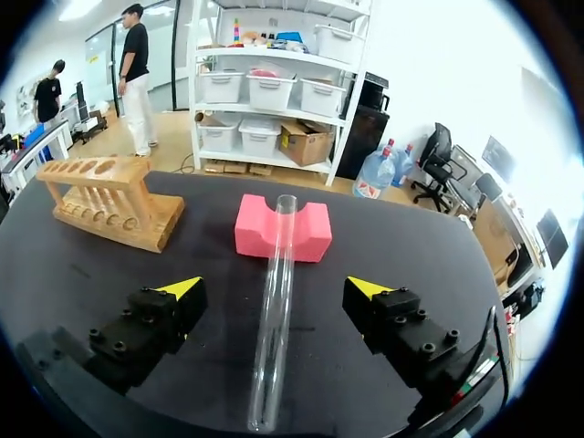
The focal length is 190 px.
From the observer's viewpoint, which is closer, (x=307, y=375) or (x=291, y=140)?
(x=307, y=375)

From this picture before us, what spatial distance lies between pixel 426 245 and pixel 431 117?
6.780ft

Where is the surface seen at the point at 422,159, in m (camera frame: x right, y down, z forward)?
(1.483, -0.557, 1.560)

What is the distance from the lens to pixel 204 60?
3.854 feet

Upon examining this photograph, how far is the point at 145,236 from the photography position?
150 millimetres

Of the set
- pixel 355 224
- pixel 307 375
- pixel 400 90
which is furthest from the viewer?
pixel 400 90

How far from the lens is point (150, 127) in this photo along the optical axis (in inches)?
62.25

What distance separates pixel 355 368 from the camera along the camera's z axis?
0.349ft

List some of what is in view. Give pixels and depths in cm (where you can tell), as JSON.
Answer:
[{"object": "tube", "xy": [274, 309]}, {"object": "table", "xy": [411, 259], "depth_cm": 19.3}]

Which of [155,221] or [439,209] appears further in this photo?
[439,209]

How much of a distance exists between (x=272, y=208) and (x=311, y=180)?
143.9 centimetres

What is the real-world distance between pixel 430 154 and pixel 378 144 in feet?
2.103

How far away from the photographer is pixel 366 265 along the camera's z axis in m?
0.182

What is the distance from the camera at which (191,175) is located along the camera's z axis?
247 millimetres

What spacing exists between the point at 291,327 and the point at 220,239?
0.344 ft

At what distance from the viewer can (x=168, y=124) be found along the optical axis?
2.257m

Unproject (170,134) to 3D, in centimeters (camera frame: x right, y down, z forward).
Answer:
(-139.6, -99.0, 202.0)

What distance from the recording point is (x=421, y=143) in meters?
1.606
